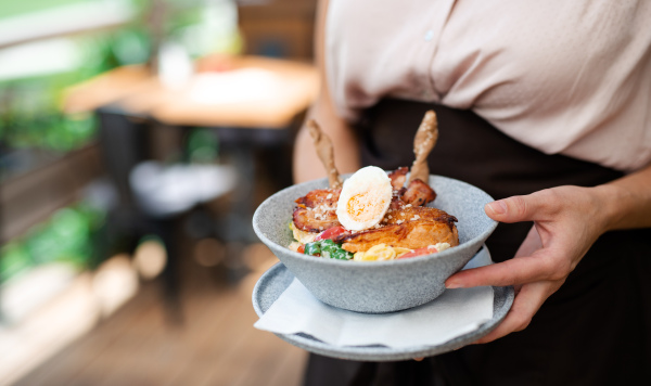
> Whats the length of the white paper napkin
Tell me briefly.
I'd say 19.5 centimeters.
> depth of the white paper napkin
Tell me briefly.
It's 65.5 centimeters away.
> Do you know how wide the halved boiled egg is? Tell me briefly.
I'd estimate 4.4 centimeters.
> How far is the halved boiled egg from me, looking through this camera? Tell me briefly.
The halved boiled egg sits about 71.4 centimeters away.
